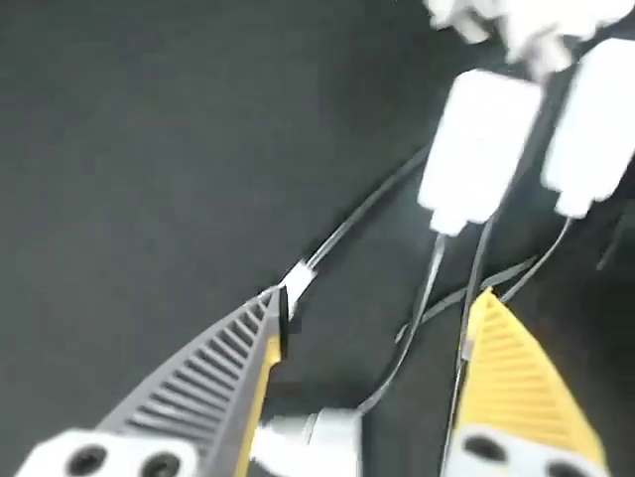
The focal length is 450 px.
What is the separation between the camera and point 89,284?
29.6cm

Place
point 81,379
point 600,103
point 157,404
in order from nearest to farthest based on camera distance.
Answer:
point 157,404 < point 600,103 < point 81,379

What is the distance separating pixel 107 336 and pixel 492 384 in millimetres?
267

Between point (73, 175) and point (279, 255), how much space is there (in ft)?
0.493

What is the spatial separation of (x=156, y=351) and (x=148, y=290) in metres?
0.038

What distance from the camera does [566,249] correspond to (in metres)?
0.192

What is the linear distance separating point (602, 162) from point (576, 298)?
0.062 meters

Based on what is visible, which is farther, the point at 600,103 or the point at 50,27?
the point at 50,27

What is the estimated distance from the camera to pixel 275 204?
0.791 ft

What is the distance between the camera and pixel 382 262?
8.69 inches

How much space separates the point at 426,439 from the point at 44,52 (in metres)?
0.319

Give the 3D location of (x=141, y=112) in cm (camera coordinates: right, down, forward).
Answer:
(-10.3, -7.5, 26.4)

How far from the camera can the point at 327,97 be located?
0.226m

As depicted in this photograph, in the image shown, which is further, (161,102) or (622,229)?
(161,102)

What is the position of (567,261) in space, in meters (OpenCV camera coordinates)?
(0.107, 0.009, 0.192)

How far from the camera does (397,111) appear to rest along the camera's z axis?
0.701 ft

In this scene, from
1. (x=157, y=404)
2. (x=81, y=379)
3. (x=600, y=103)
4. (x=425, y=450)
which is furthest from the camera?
(x=81, y=379)

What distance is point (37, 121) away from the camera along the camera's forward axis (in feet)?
0.956

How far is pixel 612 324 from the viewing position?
189 millimetres

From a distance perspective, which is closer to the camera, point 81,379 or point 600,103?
point 600,103

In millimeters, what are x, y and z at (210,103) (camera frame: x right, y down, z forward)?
(-59, -76, 249)

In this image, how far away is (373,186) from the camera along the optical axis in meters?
0.221

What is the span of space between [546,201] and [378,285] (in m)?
0.083
